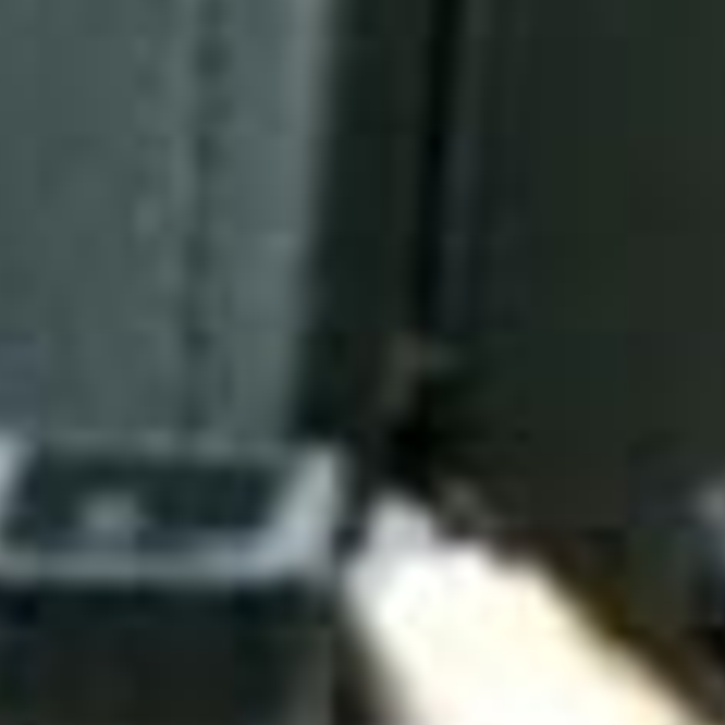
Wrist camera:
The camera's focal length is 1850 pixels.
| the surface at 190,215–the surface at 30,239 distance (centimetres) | 1.1 |
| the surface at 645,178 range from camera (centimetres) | 7.0 |
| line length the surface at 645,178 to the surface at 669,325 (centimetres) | 0.6 |
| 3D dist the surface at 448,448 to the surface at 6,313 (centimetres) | 2.1 |
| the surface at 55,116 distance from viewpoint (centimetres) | 7.2 |
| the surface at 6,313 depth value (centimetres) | 7.7 |
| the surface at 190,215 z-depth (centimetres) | 6.6 |
